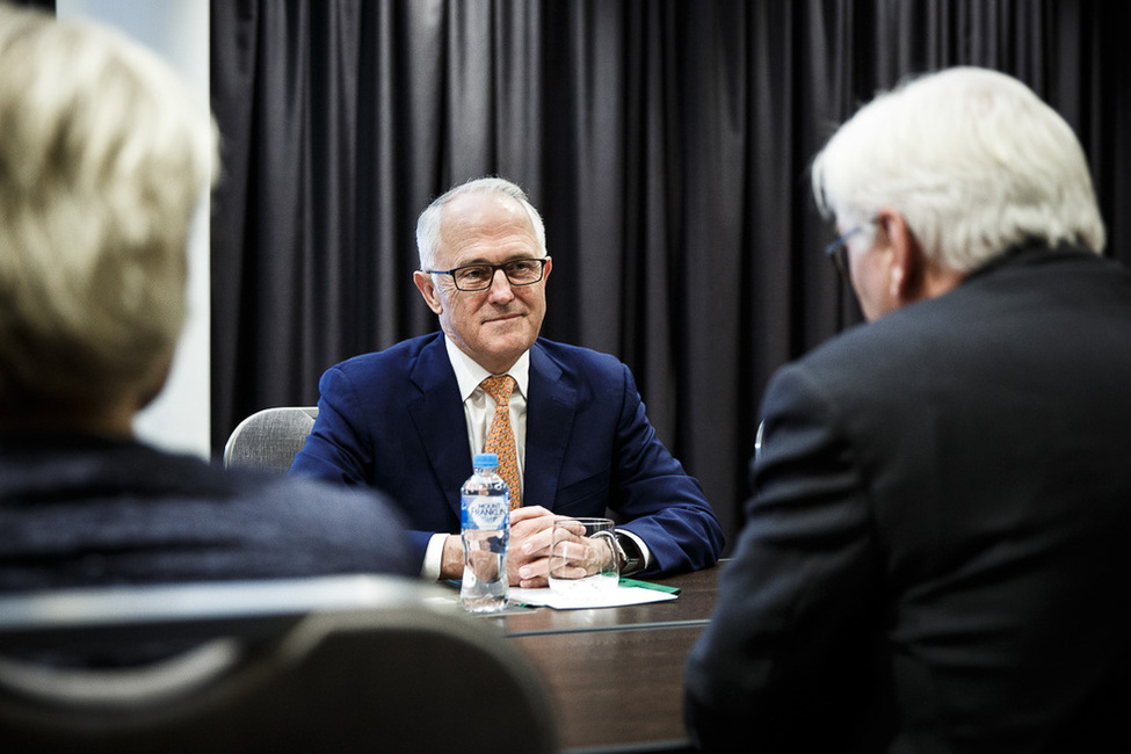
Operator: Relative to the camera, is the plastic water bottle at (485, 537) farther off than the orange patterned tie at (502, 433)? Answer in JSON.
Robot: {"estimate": false}
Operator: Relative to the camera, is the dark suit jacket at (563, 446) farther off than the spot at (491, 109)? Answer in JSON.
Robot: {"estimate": false}
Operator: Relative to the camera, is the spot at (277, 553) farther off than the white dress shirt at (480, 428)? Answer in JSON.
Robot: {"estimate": false}
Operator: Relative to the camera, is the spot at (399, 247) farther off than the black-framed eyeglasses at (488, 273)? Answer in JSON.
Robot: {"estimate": true}
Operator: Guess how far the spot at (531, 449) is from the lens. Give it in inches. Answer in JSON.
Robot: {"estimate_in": 82.8}
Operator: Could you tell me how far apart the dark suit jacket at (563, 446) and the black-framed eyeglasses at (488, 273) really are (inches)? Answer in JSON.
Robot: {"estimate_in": 10.4}
